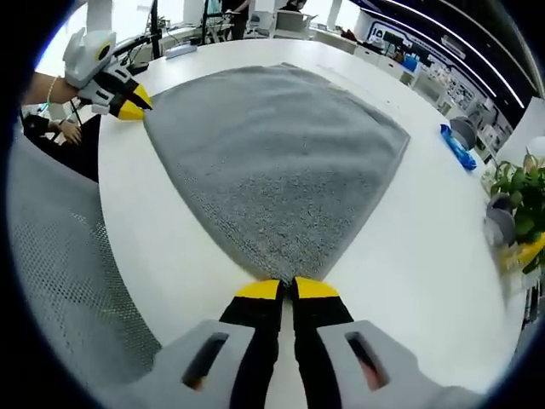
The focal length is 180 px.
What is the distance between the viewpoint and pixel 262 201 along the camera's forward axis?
0.491 feet

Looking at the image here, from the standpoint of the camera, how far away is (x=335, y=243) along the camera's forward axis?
0.140 meters

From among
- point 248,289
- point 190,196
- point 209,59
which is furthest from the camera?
point 209,59

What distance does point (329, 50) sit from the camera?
0.654 metres

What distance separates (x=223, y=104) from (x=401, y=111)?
1.414ft

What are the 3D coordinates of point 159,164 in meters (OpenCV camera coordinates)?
(-0.129, -0.037, 0.156)

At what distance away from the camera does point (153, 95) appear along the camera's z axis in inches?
8.98

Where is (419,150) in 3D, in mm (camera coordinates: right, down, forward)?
(264, -95, 262)

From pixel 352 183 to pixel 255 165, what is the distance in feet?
0.329

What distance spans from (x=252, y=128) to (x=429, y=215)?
0.832 feet

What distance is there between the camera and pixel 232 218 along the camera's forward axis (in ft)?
0.453

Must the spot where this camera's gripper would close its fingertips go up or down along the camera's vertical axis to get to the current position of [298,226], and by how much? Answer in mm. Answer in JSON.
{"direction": "up", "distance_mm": 34}

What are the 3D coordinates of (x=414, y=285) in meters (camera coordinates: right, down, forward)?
(0.132, 0.086, 0.128)

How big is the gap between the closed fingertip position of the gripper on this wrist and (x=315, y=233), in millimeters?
36

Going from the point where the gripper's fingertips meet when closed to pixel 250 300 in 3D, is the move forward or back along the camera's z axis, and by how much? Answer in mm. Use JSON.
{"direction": "back", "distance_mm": 46}

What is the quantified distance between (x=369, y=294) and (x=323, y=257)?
0.175 ft

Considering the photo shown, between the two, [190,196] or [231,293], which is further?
[190,196]

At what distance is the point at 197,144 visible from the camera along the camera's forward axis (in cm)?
17.3

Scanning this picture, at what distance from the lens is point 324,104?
0.260 m

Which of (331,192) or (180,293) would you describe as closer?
(180,293)

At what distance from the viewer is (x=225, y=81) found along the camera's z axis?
0.265 metres

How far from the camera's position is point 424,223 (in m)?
0.170

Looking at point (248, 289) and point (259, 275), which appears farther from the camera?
point (259, 275)

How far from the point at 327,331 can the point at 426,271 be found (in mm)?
164

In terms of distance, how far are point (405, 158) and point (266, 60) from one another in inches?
15.99

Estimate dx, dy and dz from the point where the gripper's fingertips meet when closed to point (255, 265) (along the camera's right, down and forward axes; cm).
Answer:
(-3.0, -0.8, -0.6)

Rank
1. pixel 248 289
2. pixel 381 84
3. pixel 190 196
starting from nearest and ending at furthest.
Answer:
pixel 248 289, pixel 190 196, pixel 381 84
